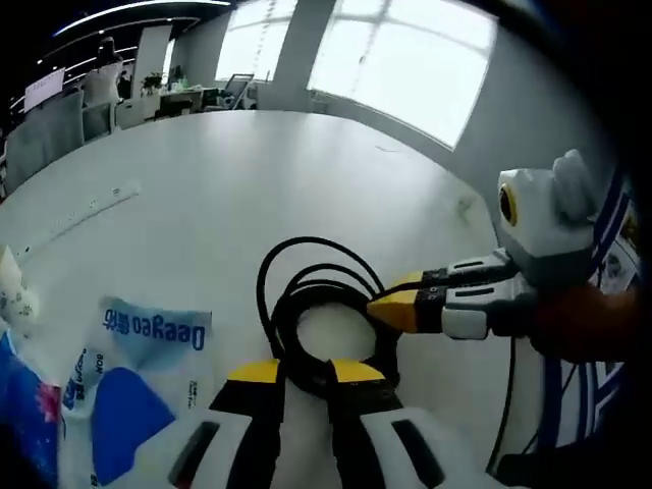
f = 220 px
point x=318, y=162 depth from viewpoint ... 42 centimetres
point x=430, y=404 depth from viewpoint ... 14 centimetres
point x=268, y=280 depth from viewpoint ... 20 centimetres
